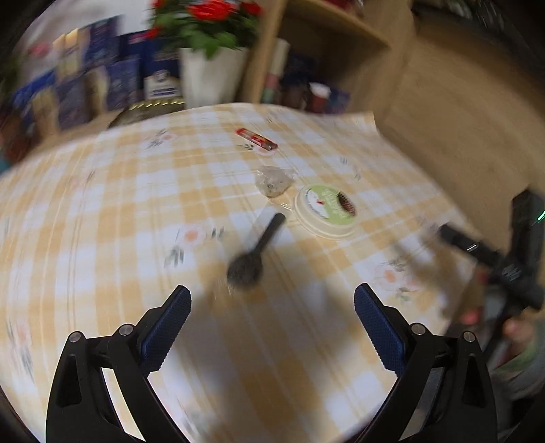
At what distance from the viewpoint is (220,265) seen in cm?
18.6

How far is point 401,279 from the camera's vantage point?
0.220 metres

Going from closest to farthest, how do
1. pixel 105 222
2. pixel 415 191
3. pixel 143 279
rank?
pixel 143 279, pixel 105 222, pixel 415 191

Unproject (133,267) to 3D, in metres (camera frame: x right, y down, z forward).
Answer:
(-0.127, 0.038, 0.161)

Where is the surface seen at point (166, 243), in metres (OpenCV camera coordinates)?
(-0.102, 0.016, 0.187)

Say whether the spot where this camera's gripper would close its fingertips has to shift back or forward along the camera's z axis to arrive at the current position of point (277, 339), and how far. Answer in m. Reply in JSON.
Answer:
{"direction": "forward", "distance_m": 0.022}

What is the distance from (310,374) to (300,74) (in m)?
0.922

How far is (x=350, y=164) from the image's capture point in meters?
0.383

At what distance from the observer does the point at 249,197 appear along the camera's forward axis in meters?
0.254

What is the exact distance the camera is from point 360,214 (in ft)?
0.930

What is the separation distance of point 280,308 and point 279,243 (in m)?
0.071

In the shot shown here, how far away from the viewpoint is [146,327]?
0.218 ft

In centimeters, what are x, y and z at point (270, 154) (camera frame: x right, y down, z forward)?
(0.0, -12.0, 33.6)

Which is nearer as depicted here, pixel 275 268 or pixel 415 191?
pixel 275 268

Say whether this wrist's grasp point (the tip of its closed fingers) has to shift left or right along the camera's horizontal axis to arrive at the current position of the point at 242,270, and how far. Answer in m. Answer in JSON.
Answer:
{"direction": "left", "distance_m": 0.026}

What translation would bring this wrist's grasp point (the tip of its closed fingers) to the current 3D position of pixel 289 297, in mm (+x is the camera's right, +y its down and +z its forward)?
(17, 28, 50)

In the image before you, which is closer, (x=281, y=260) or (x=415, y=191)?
(x=281, y=260)

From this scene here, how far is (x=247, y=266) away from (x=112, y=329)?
0.451 ft

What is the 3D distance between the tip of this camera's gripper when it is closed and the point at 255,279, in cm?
5.7

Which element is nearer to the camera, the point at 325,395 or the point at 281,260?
the point at 325,395

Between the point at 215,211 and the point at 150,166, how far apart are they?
5.27 inches

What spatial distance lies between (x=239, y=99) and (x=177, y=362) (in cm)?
58.1

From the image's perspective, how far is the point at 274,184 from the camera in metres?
0.251

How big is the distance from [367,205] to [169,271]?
0.286m

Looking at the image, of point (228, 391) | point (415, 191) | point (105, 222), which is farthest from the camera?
point (415, 191)

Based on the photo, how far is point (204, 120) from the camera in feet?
1.265

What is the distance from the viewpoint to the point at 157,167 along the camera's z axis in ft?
0.849
